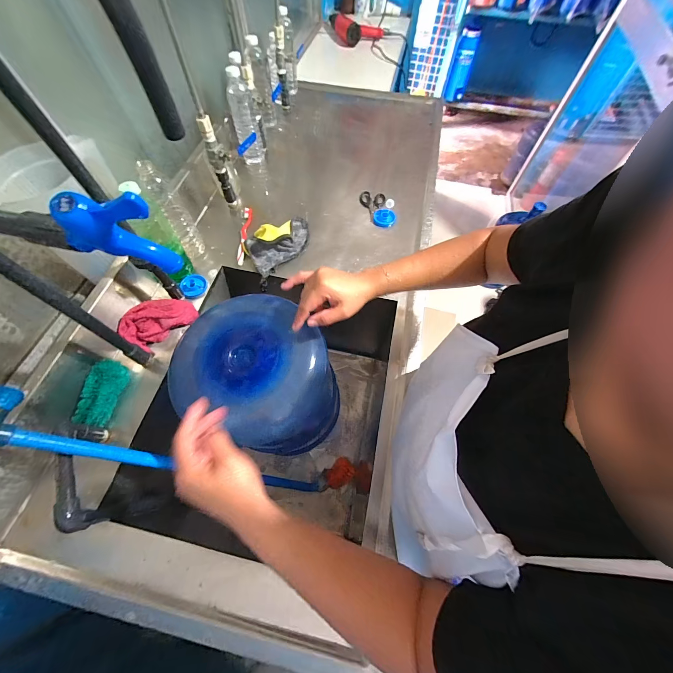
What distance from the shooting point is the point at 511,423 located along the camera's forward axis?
1.272ft

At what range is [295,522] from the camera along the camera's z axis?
287 millimetres

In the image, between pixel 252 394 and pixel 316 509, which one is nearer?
pixel 252 394

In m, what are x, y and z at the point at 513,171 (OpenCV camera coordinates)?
(1.370, -1.277, 2.190)

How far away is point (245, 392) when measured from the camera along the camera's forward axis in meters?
0.41

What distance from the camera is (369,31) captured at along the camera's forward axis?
4.139 feet

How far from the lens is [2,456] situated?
1.355 feet

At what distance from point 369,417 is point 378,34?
5.460 ft

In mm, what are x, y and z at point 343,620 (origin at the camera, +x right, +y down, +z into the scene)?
(7, 264, 263)

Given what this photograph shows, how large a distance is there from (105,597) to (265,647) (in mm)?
240

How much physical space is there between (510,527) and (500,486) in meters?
0.04

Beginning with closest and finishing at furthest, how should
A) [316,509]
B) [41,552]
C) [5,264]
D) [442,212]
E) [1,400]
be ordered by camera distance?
[5,264] → [1,400] → [41,552] → [316,509] → [442,212]

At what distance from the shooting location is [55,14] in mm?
467

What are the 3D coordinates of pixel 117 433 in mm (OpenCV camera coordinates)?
(-405, 180, 524)

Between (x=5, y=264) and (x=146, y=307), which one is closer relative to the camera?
(x=5, y=264)

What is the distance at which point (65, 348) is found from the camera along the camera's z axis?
470 millimetres

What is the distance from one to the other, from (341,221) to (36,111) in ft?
1.85

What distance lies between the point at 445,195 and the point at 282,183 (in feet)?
5.07

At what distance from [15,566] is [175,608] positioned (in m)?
0.25

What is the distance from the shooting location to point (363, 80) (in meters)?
1.22

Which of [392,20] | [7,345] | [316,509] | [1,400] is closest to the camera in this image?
[1,400]

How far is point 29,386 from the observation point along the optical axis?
0.44m

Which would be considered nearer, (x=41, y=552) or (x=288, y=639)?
(x=288, y=639)
